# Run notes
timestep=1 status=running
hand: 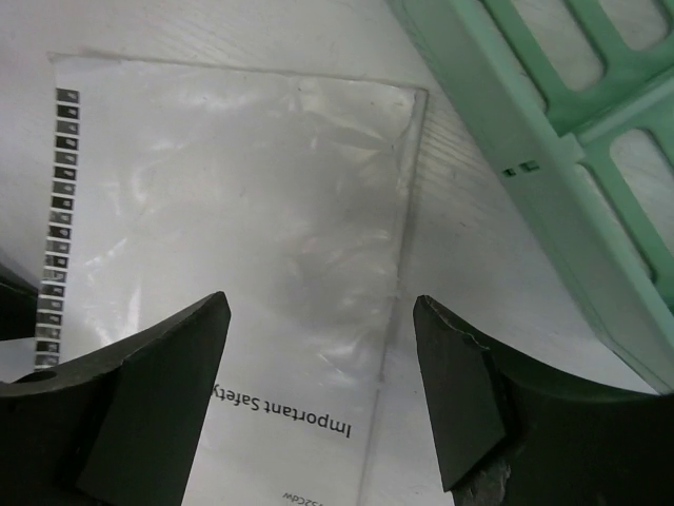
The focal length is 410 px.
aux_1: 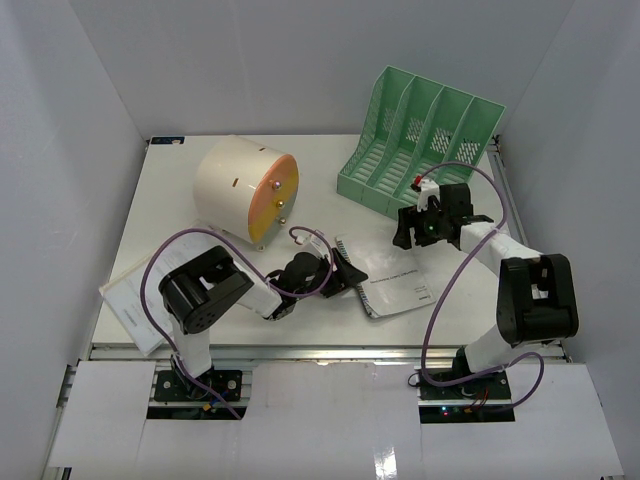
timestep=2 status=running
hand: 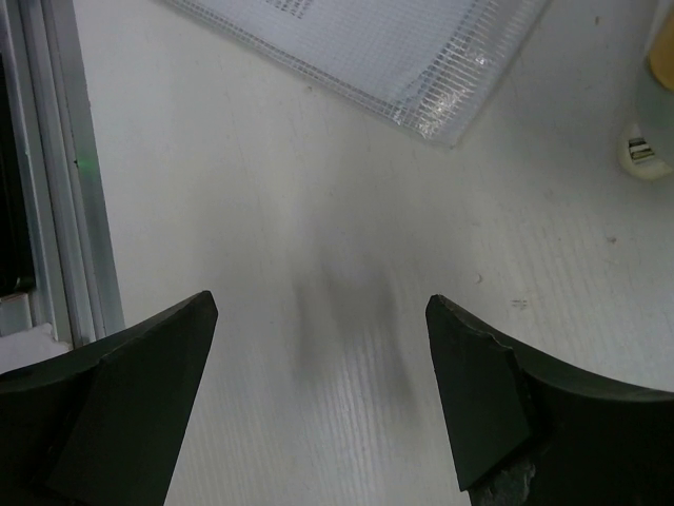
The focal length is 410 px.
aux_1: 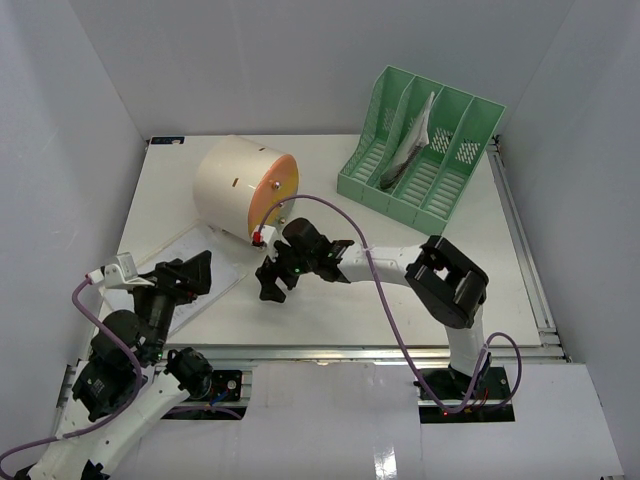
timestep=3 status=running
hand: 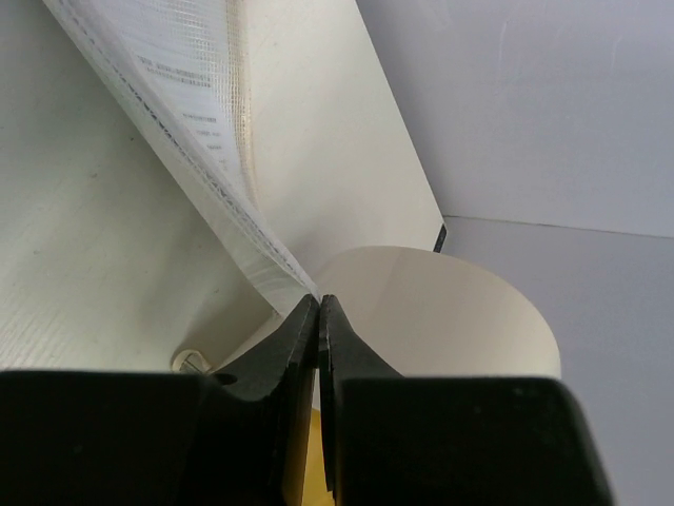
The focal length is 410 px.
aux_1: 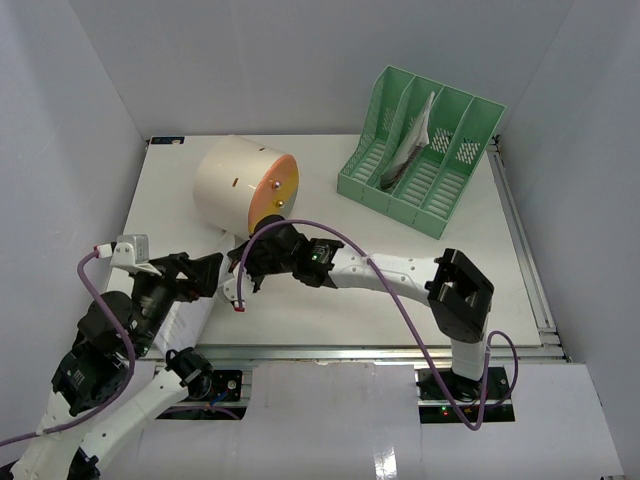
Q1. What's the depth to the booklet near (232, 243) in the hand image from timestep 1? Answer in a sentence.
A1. The camera sees the booklet near (232, 243) in the hand image from timestep 1 at a depth of 21.0 cm.

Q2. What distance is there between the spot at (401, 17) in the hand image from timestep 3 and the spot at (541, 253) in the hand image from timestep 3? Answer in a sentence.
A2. The distance separating the spot at (401, 17) in the hand image from timestep 3 and the spot at (541, 253) in the hand image from timestep 3 is roughly 43.4 cm.

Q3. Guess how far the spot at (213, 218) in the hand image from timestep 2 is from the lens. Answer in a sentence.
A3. From where the picture was taken, the spot at (213, 218) in the hand image from timestep 2 is about 21.8 cm away.

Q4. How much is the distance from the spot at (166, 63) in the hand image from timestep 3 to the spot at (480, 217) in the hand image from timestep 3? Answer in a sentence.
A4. The spot at (480, 217) in the hand image from timestep 3 lies at a distance from the spot at (166, 63) in the hand image from timestep 3 of about 62.0 cm.

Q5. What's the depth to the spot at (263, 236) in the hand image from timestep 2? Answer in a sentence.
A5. The camera sees the spot at (263, 236) in the hand image from timestep 2 at a depth of 20.9 cm.

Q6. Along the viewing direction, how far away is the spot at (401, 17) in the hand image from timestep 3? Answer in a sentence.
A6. The camera's distance to the spot at (401, 17) in the hand image from timestep 3 comes out to 47.4 cm.

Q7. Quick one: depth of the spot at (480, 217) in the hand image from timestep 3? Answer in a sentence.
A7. In camera coordinates, the spot at (480, 217) in the hand image from timestep 3 has a depth of 76.0 cm.

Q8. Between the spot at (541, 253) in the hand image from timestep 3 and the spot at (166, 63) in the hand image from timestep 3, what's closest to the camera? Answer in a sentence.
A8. In the depth comparison of the spot at (541, 253) in the hand image from timestep 3 and the spot at (166, 63) in the hand image from timestep 3, the closer one is the spot at (166, 63) in the hand image from timestep 3.

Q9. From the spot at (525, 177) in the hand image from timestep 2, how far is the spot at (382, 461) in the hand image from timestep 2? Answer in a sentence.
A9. The distance of the spot at (525, 177) in the hand image from timestep 2 from the spot at (382, 461) in the hand image from timestep 2 is about 14.2 cm.

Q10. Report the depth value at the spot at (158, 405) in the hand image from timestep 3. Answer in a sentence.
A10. The spot at (158, 405) in the hand image from timestep 3 lies at roughly 3.3 cm from the camera.

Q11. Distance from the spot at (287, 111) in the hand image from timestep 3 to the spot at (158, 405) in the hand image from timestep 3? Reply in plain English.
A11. Straight-line distance, the spot at (158, 405) in the hand image from timestep 3 to the spot at (287, 111) in the hand image from timestep 3: 37.2 cm.

